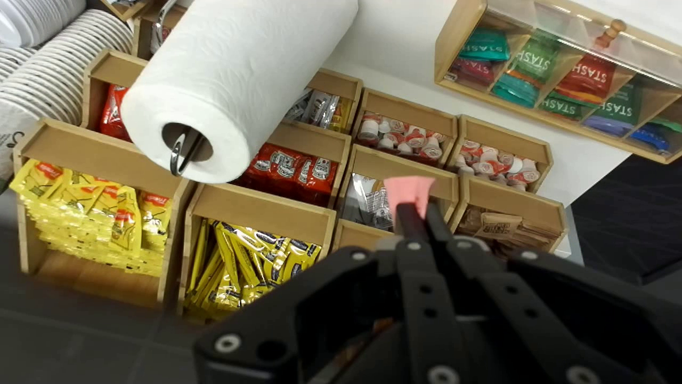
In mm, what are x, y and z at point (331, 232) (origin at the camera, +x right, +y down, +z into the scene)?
(-13, 46, 465)

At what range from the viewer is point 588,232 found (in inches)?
93.31

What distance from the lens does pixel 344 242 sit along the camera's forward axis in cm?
47.9

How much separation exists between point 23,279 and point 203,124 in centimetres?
44.2

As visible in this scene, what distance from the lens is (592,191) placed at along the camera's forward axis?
210.4 cm

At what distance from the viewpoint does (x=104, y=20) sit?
576 millimetres

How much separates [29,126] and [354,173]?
402 mm

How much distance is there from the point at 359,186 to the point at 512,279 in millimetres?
468

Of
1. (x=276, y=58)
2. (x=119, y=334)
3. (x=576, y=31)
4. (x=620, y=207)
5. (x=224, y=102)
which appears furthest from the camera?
(x=620, y=207)

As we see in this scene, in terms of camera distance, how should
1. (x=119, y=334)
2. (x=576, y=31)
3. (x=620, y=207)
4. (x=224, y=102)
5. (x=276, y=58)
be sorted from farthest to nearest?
(x=620, y=207) → (x=119, y=334) → (x=576, y=31) → (x=276, y=58) → (x=224, y=102)

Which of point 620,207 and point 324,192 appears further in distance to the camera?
point 620,207

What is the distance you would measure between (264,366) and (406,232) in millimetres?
73

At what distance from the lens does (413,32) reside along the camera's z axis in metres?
0.559

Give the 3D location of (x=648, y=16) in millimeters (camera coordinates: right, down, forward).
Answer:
(381, -220, 488)

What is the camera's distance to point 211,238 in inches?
19.15

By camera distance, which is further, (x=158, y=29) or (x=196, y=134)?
(x=158, y=29)

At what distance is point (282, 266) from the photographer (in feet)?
1.578

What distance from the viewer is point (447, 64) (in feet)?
1.617

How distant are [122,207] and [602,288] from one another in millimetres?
438

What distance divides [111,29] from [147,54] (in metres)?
0.058

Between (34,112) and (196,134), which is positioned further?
(34,112)

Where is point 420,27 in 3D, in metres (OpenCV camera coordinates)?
(0.110, -0.234, 0.552)

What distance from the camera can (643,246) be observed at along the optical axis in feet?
7.784
